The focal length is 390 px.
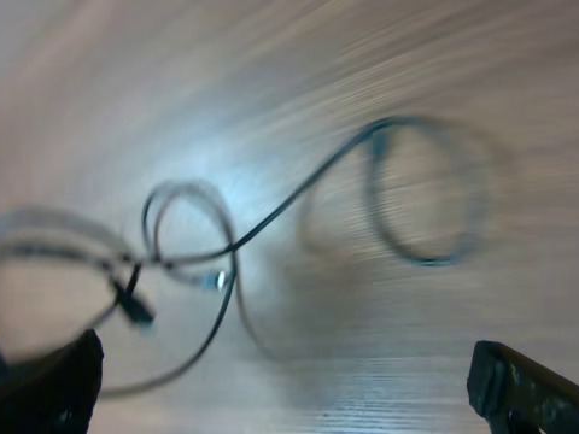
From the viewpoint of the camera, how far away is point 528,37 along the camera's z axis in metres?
0.259

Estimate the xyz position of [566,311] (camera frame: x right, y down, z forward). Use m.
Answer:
(0.185, 0.063, 0.258)

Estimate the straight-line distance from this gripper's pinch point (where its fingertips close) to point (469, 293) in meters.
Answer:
0.236

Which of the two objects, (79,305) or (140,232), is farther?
(79,305)

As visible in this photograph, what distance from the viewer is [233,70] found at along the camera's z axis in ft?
1.252

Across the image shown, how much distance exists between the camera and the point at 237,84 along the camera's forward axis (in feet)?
1.250

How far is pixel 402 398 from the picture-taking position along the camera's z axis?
1.046ft

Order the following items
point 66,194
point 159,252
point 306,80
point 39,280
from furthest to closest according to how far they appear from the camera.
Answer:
point 39,280 → point 66,194 → point 159,252 → point 306,80

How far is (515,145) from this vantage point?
267 millimetres

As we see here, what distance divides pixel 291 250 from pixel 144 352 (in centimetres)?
25.0

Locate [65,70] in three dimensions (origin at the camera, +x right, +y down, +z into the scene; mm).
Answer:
(-299, -196, 519)

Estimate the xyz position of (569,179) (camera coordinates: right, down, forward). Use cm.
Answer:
(18.3, -2.5, 25.3)

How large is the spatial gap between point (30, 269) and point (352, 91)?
1.824 feet

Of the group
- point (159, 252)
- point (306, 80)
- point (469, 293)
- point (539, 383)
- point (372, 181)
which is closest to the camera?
point (539, 383)

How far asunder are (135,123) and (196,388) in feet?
1.021

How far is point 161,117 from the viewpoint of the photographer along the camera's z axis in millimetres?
435

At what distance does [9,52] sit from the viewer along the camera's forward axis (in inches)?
23.06

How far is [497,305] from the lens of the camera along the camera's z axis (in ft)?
0.915

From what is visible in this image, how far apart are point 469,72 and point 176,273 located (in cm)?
34.5

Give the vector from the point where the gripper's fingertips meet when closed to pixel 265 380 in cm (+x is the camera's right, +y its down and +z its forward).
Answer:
(-2.4, 12.7, 29.2)

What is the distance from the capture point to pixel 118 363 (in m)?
0.502

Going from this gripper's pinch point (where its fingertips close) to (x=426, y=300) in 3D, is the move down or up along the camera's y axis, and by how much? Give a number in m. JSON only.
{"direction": "down", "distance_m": 0.031}

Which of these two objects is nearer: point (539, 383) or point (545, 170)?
point (539, 383)

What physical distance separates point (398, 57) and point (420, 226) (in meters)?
0.132

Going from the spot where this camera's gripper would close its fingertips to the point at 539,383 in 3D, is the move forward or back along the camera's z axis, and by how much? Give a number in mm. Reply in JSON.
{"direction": "back", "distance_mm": 22}

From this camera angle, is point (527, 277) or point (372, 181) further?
point (372, 181)

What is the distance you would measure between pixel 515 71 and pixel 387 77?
0.292ft
